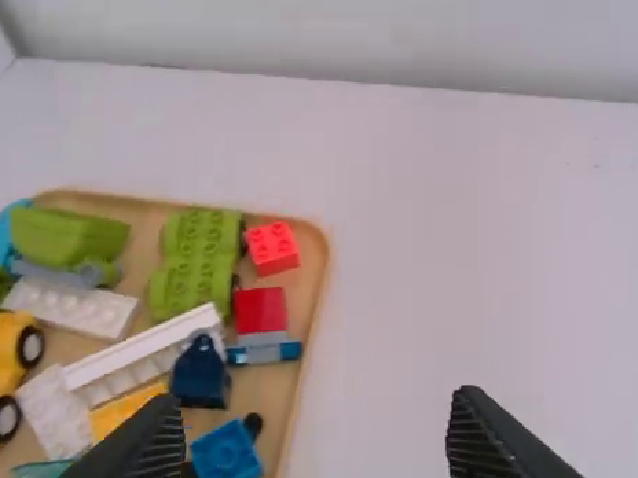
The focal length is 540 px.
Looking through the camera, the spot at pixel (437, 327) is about 369 mm away.
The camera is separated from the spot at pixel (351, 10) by 498 mm.
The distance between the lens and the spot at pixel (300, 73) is 566 mm.
